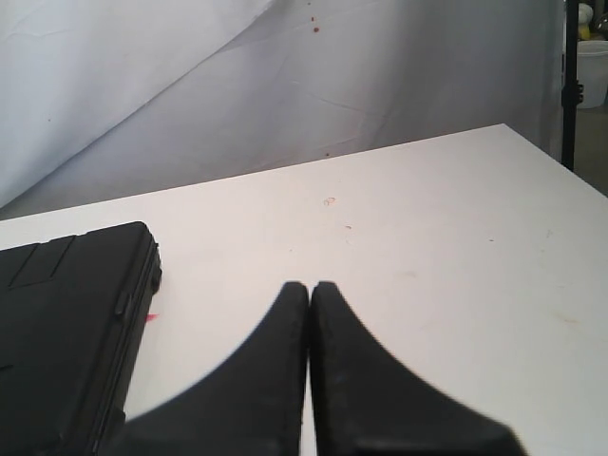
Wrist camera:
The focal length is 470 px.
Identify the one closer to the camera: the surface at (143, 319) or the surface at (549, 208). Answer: The surface at (143, 319)
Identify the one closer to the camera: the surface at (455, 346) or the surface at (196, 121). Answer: The surface at (455, 346)
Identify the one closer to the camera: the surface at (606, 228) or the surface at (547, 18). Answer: The surface at (606, 228)
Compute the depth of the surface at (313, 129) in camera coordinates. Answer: 99.1 cm
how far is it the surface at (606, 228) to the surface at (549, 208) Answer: 6.1 cm
